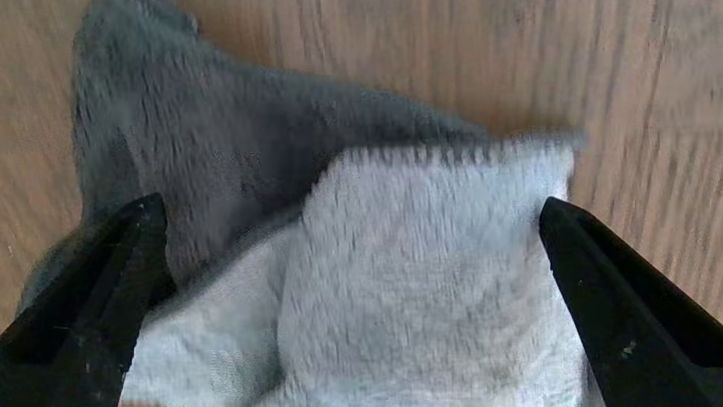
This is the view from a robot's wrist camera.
The distance from the camera to the crumpled cloth at (373, 302) comes out to 12.3 cm.
Seen from the camera, the floor at (668, 68) lies at a depth of 13.6 cm.
Going straight from the spot at pixel (468, 132) to the spot at pixel (226, 47) covers 7.0 cm.
From where the picture was taken, the spot at pixel (546, 157) is about 12.2 cm away.
From the viewpoint of this photo, the spot at pixel (553, 245) is 12.0 cm away.
The direct distance between the floor at (668, 68) and the crumpled cloth at (373, 302) works out to 9.4 cm.
The range from the camera to the spot at pixel (407, 79) is 14.1 cm.
